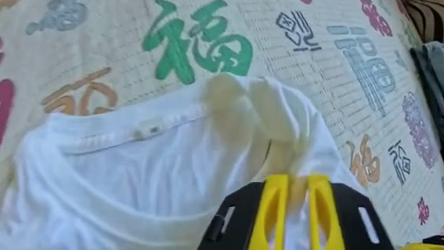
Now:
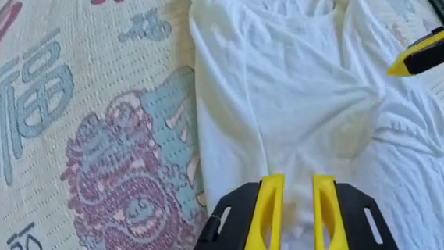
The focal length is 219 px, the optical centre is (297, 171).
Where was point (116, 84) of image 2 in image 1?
out of view
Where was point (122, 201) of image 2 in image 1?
out of view
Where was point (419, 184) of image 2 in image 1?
out of view
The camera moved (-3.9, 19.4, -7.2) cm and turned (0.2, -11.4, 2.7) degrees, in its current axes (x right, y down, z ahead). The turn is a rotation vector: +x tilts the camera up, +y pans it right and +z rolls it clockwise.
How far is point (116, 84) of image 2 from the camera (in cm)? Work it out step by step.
Match in image 1: out of view, so can't triangulate
Estimated depth ~ 13.3 cm
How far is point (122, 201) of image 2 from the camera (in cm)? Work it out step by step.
Match in image 1: out of view, so can't triangulate
Estimated depth ~ 12.5 cm
